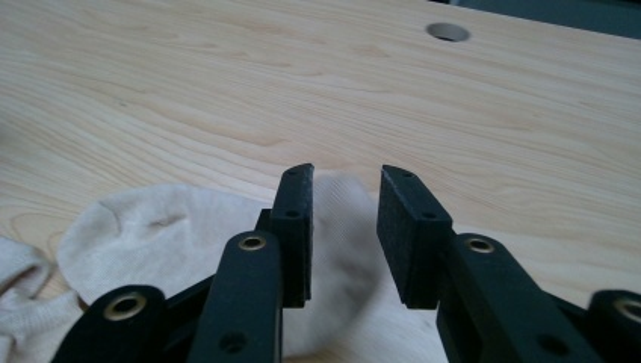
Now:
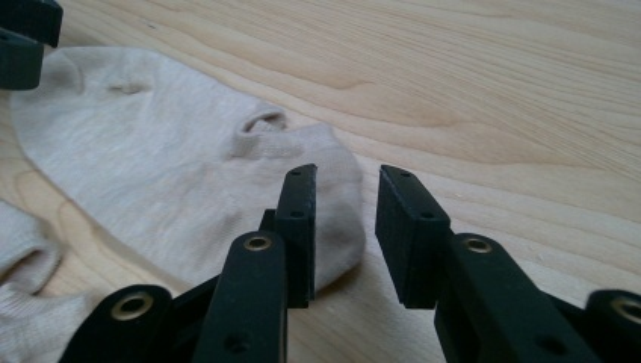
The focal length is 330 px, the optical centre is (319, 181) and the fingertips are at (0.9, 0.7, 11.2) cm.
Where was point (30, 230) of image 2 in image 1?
[28, 253]
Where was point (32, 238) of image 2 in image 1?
[30, 258]
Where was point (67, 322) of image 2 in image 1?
[61, 310]
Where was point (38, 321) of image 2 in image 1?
[38, 309]
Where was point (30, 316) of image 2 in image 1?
[30, 308]
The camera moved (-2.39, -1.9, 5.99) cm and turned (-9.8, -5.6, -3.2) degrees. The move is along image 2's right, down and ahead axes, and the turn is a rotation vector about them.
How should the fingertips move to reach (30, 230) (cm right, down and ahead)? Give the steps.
In image 1: (28, 253)
Lens distortion: small
Without the rotation = (28, 253) rotated by (9.8, 5.6, 3.2) degrees = (84, 178)
Disparity in x = 84 - 30 = 54 px
Pixels from centre = 84 - 319 = -235 px
Depth = (focal length × move right - pixels from centre × move ahead) / disparity = (330 × (-2.39) - (-235) × 5.99) / 54 = (-788.7 - (-1407.65)) / 54 = 618.95 / 54 = 11.5 cm
Right of the camera = (x - centre x) × depth / focal length = (30 - 319) × 11.5 / 330 = -10.1 cm
Down from the camera = (y - centre y) × depth / focal length = (230 - 181) × 11.5 / 330 = 1.7 cm
Offset = (right, down, depth) - fingertips = (-10.1, 1.7, 11.5) - (0.9, 0.7, 11.2) = (-11.0, 1.0, 0.3) cm
Between the fingers? no
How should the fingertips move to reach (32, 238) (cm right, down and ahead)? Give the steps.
In image 1: (30, 258)
Lens distortion: small
Without the rotation = (30, 258) rotated by (9.8, 5.6, 3.2) degrees = (86, 183)
Disparity in y = 183 - 238 = -55 px
Pixels from centre = 183 - 181 = 2 px
Depth = (focal length × move down - pixels from centre × move ahead) / disparity = (330 × (-1.9) - 2 × 5.99) / (-55) = (-627 - 11.98) / (-55) = -638.98 / (-55) = 11.6 cm
Right of the camera = (x - centre x) × depth / focal length = (32 - 319) × 11.6 / 330 = -10.1 cm
Down from the camera = (y - centre y) × depth / focal length = (238 - 181) × 11.6 / 330 = 2.0 cm
Offset = (right, down, depth) - fingertips = (-10.1, 2.0, 11.6) - (0.9, 0.7, 11.2) = (-11.0, 1.3, 0.4) cm
Between the fingers? no
